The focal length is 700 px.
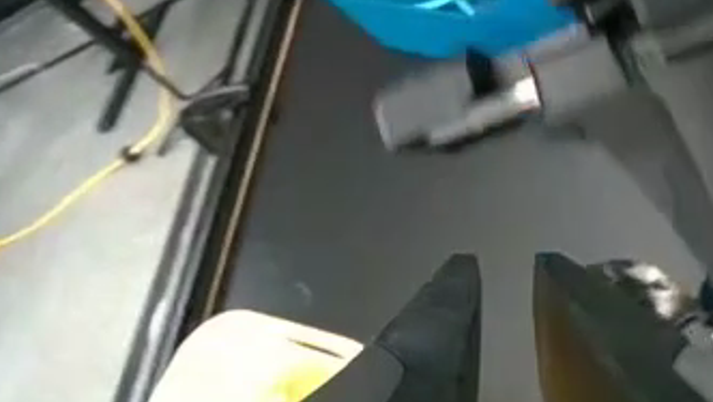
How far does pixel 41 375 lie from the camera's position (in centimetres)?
226.7

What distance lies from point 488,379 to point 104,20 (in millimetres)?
3234

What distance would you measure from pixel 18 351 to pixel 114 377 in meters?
0.581

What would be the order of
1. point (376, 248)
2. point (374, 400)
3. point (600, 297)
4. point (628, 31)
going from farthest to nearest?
point (376, 248) → point (628, 31) → point (600, 297) → point (374, 400)

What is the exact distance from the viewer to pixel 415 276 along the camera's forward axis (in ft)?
1.331

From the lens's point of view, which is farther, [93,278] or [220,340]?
[93,278]

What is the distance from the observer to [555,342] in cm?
8.9

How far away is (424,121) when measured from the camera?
0.194 m

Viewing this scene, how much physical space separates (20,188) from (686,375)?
135.50 inches

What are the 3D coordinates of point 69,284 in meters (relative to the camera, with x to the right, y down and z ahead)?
(-0.945, 0.275, 2.463)

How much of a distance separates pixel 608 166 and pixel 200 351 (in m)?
0.232

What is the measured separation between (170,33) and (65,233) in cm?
98.0

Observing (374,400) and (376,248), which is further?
(376,248)

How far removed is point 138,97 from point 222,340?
9.127 feet

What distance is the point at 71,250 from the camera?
2589mm

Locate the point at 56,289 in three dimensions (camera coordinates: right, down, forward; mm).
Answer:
(-999, 293, 2494)

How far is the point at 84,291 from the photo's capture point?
2.388 m

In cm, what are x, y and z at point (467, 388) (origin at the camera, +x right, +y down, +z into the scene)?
(1.1, 1.8, 6.8)

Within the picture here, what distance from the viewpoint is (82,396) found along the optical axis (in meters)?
2.072

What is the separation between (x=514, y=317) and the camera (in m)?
0.351

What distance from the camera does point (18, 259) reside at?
2812 mm

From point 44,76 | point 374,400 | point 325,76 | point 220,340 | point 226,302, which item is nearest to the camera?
point 374,400

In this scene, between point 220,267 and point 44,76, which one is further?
point 44,76
